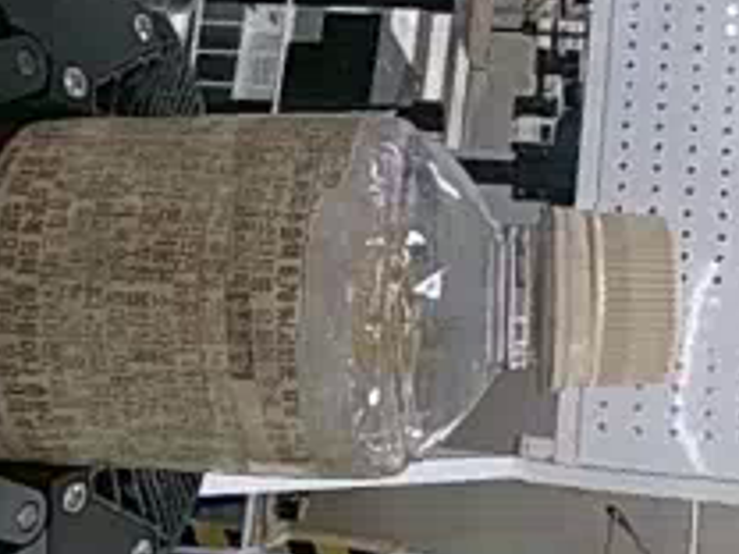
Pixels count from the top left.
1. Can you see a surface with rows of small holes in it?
Yes, a pale perforated panel.
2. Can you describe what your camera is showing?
A clear bottle with a text-covered brown label and a ridged cap lies sideways in view between dark gripper parts, with a perforated panel and a cluttered workspace behind it.
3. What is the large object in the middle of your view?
It is a clear plastic bottle with a brown label covered in print.
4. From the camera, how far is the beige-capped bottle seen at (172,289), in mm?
109 millimeters
